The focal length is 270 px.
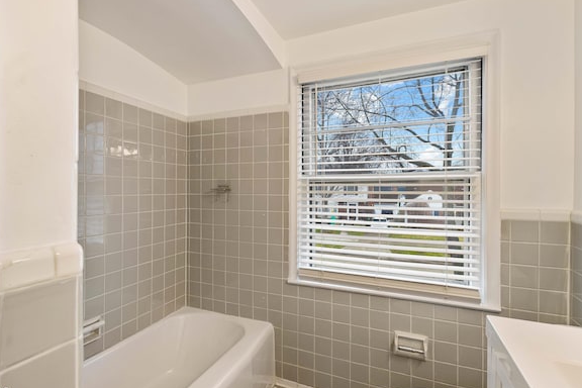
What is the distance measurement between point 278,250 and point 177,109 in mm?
1342

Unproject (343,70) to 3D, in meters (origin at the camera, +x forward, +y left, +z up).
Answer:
(1.75, -0.33, 0.79)

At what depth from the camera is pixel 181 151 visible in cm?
213

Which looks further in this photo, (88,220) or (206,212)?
(206,212)

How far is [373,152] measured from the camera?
177 centimetres

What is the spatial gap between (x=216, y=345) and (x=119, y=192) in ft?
4.10

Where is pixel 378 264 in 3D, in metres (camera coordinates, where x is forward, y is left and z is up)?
(1.73, -0.55, -0.44)

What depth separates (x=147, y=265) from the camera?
183 cm

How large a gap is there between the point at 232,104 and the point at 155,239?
45.1 inches

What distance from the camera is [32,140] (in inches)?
14.4

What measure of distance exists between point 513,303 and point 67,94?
6.44 feet

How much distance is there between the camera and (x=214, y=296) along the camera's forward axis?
6.81 feet

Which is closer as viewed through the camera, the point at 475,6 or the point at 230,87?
the point at 475,6

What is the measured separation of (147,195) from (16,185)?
63.6 inches

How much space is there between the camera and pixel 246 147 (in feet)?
6.50

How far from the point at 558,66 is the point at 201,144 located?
85.6 inches

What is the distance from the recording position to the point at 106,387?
4.91ft

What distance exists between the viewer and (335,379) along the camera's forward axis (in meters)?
1.75

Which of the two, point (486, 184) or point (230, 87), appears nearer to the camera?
point (486, 184)

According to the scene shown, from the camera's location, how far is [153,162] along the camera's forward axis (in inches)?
73.8

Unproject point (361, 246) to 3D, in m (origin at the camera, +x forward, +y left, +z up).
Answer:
(1.77, -0.45, -0.34)
